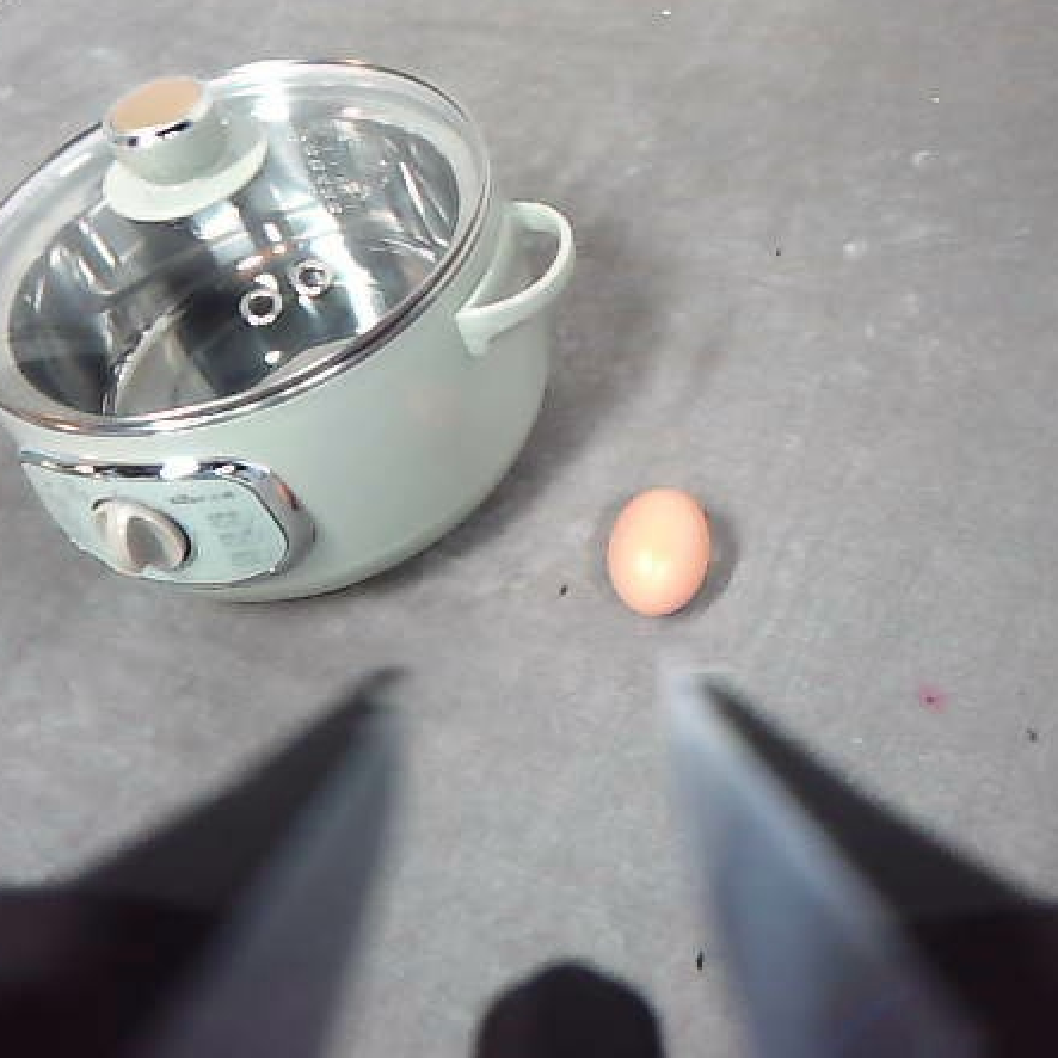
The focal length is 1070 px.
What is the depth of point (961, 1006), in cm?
6.5
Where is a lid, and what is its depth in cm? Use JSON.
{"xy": [247, 228], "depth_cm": 51.9}
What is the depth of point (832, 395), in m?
0.52
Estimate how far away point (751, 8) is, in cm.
73.4
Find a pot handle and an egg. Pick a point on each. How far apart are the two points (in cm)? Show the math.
Pot handle: at (481, 318), depth ≈ 42.1 cm
Egg: at (662, 538), depth ≈ 43.8 cm
Offset in the image plane ≈ 11.4 cm
Depth offset = 43.8 - 42.1 = 1.7 cm
Straight-line distance = sqrt(offset in the image plane^2 + depth offset^2) = sqrt(11.4^2 + 1.7^2) = 11.5 cm
